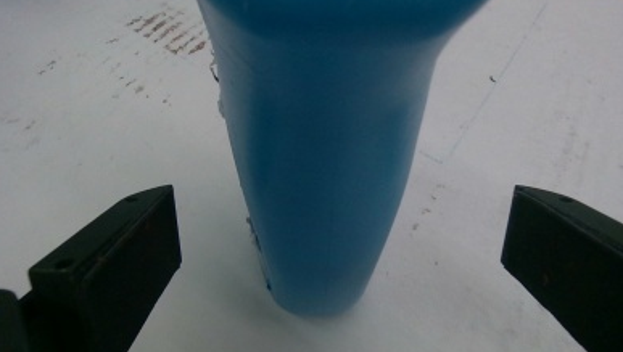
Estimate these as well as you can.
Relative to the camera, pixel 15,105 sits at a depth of 22.5 cm.
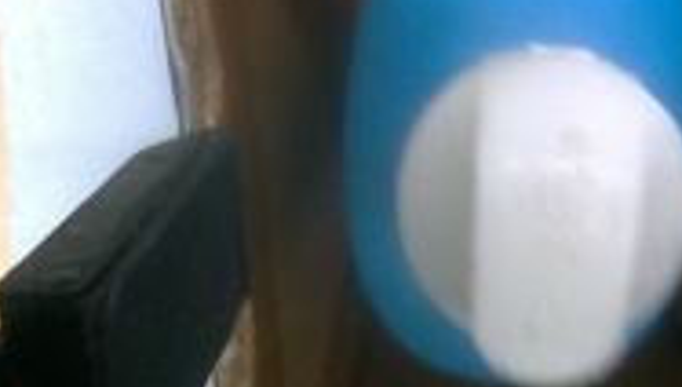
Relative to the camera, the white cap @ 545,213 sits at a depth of 9.0 cm.
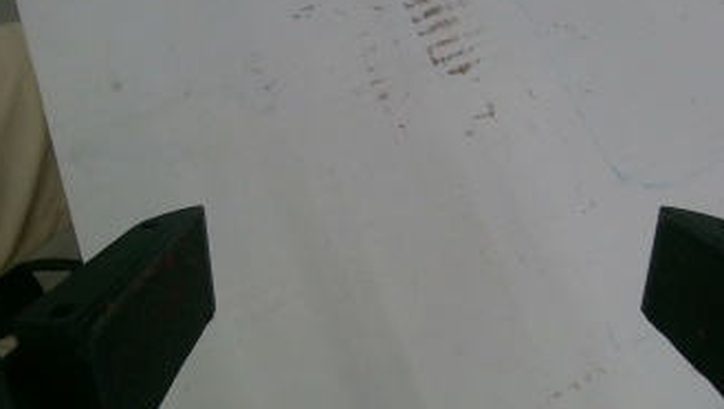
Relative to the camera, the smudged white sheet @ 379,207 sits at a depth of 27.3 cm.
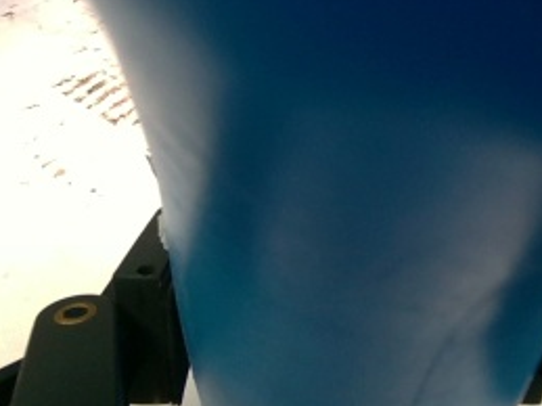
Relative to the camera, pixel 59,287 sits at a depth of 17.0 cm.
